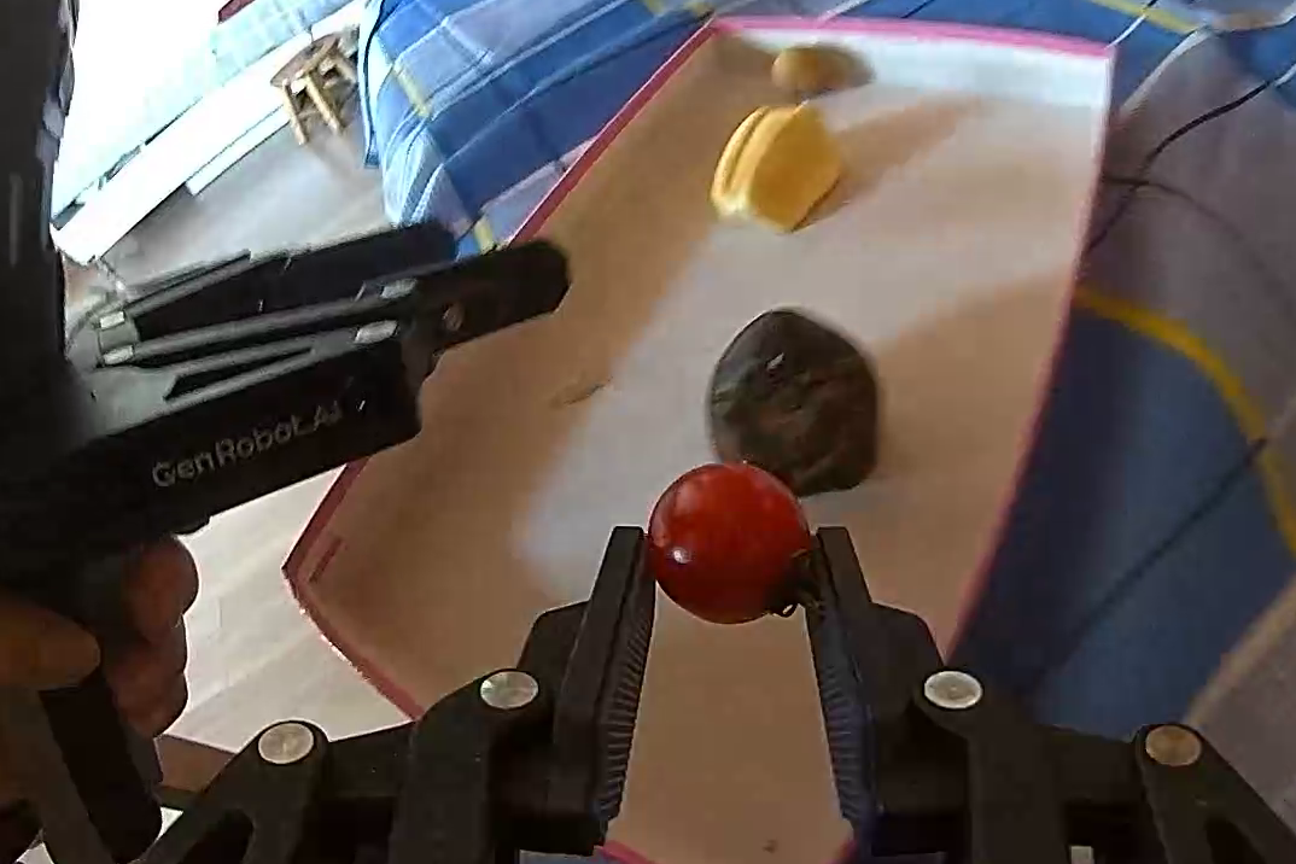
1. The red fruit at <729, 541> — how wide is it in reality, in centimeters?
2.4 centimetres
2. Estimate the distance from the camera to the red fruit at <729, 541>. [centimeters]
10.6 centimetres
